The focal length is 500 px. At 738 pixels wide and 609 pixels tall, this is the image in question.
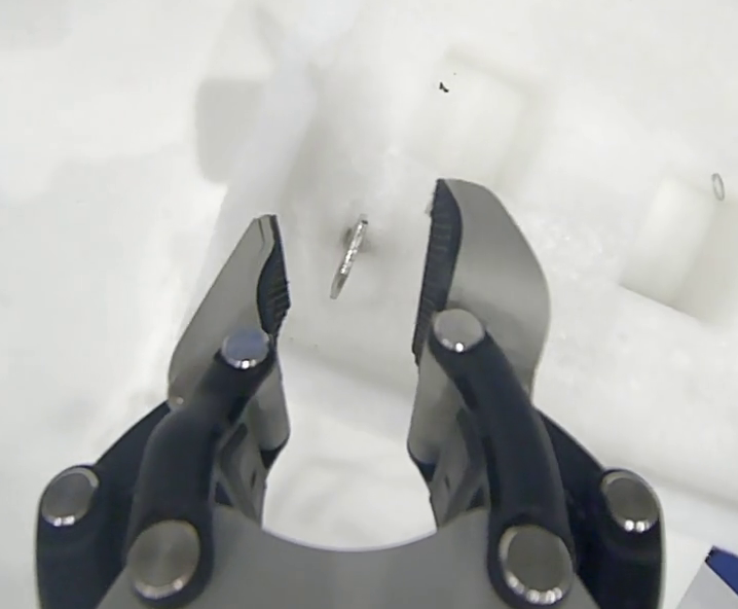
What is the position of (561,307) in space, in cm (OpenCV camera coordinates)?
(6.4, 0.1, 16.5)

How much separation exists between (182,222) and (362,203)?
0.077 m

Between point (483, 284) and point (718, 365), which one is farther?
point (718, 365)

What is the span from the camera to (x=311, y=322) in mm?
154

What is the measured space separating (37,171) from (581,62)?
195 mm

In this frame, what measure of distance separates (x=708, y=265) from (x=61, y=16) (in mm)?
249

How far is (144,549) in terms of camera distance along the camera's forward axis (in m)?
0.060

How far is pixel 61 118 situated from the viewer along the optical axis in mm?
168

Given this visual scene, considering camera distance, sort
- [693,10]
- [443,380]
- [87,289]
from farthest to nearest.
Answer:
[87,289], [693,10], [443,380]

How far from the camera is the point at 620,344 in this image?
0.170m

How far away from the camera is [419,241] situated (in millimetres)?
154

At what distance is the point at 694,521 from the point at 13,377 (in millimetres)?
263

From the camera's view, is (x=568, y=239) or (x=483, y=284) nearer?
(x=483, y=284)

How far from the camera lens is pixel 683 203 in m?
0.163

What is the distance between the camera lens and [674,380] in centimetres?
17.4

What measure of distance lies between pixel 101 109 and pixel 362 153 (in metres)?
0.103

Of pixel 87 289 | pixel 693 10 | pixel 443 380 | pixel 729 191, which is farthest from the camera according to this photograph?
pixel 87 289

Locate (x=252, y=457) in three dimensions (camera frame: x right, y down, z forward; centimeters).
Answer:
(-2.0, 2.5, 8.4)

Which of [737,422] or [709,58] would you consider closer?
[709,58]

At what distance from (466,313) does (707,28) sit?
5.40 inches

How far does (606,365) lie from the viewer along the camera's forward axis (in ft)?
0.560

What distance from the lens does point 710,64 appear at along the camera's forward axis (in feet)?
0.480

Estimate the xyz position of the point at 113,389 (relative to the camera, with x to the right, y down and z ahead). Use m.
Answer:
(-0.101, 0.033, 0.197)
